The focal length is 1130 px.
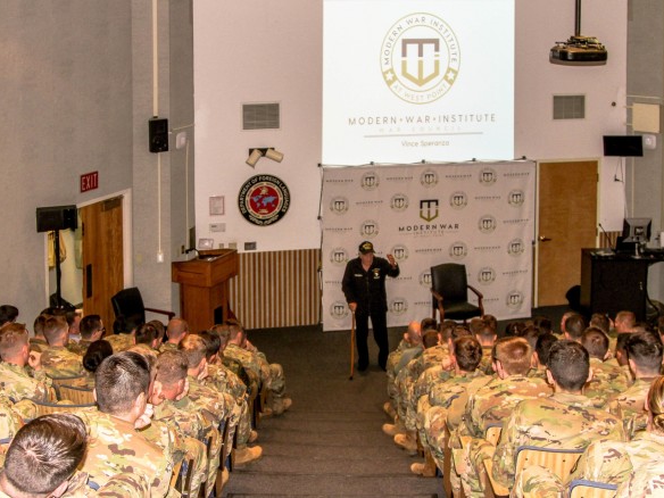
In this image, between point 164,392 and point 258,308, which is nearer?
point 164,392

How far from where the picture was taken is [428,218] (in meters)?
13.4

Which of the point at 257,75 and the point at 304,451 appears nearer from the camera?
the point at 304,451

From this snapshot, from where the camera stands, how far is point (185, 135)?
1271 cm

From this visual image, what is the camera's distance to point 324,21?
13.1 metres

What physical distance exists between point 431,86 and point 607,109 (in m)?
2.39

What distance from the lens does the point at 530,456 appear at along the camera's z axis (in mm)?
5131

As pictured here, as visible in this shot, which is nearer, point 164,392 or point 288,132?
point 164,392

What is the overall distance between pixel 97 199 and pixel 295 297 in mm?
3231

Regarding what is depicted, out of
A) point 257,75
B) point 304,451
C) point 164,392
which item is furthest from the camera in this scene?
point 257,75

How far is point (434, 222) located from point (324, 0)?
289cm

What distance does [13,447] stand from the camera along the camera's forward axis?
3403mm

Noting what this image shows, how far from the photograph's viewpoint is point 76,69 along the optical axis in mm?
10597

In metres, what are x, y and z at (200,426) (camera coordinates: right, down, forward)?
(-0.74, 1.00, 6.38)

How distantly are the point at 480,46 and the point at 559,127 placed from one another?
1.53 meters

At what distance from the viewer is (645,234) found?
511 inches

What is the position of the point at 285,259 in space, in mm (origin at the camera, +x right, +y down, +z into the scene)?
(-549, 129, 13523)

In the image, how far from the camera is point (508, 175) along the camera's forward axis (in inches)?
535

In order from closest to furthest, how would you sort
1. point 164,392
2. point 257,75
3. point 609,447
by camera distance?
point 609,447, point 164,392, point 257,75

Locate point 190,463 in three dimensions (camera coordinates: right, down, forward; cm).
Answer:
(-74, 111, 589)

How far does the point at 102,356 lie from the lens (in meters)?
7.06

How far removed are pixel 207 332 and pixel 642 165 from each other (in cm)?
771

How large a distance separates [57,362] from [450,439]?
2661mm
